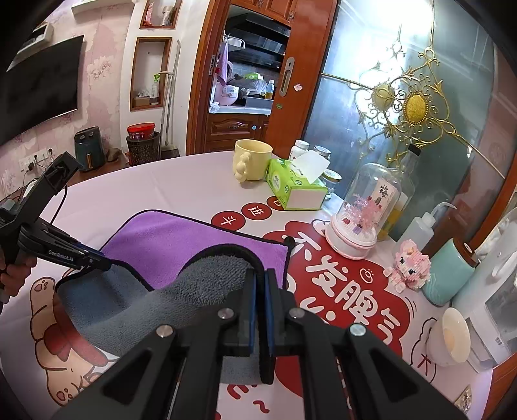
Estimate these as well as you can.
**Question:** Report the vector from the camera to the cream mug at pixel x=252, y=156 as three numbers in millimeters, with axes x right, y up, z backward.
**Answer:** -17, 149, -435

